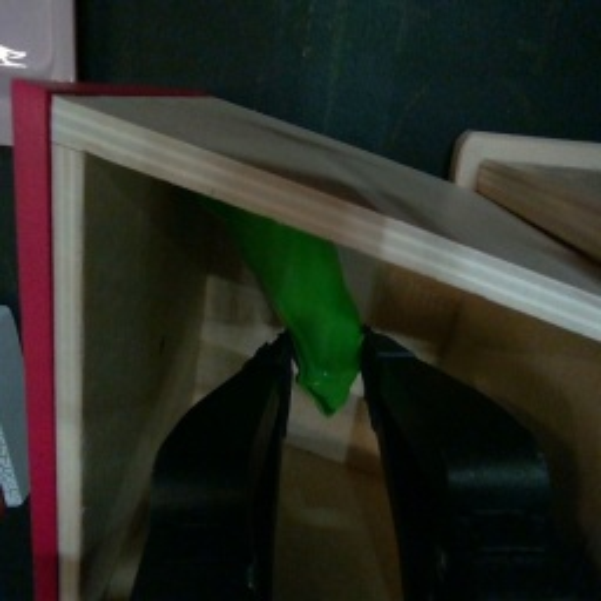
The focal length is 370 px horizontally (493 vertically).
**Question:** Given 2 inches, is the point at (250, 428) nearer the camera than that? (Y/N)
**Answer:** N

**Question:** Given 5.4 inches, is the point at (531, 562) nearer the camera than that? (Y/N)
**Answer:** Y

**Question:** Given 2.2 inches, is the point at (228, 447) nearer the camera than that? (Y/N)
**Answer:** N

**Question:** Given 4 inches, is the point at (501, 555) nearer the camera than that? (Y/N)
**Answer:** Y

